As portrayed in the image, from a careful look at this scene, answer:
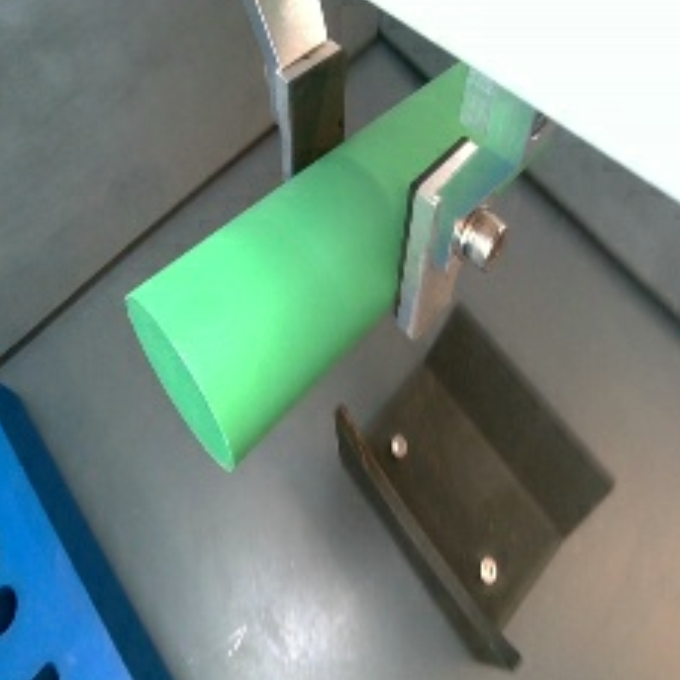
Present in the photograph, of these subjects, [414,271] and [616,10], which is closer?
[616,10]

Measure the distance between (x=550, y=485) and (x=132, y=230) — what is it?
0.331 meters

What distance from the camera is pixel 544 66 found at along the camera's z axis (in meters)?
0.069

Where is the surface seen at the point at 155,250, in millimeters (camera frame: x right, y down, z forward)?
(-149, -54, 372)

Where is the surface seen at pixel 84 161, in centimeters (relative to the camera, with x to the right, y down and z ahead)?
(-19.1, -10.0, 34.3)

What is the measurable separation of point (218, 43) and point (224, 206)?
0.317ft

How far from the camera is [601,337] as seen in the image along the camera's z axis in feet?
1.080

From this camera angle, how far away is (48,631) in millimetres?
236

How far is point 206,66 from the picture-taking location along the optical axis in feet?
1.209

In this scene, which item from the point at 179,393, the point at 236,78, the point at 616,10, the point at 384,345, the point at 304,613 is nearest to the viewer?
the point at 616,10

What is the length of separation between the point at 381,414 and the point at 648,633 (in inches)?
7.10

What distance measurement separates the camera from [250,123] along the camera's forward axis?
39.3 cm

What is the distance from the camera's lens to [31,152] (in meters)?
0.327

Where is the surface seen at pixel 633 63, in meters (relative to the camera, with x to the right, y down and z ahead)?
(0.039, -0.027, 0.061)

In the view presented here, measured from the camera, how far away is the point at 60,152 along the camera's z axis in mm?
335

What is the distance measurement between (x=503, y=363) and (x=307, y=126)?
189 mm

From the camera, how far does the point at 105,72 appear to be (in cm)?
33.8

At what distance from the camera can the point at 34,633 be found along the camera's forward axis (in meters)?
0.236

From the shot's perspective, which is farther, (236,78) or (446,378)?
(236,78)

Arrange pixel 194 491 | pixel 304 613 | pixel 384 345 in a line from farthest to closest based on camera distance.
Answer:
pixel 384 345
pixel 194 491
pixel 304 613

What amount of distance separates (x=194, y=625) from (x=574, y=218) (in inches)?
13.55

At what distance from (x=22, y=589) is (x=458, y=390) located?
26.8 cm
